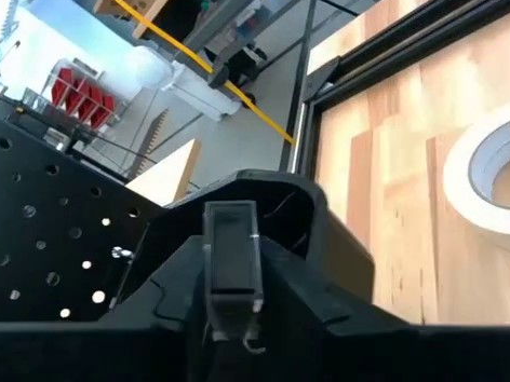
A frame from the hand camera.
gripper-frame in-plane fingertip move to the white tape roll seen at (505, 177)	Right by 229 millimeters / down by 29 millimeters.
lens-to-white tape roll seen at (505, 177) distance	277 millimeters.
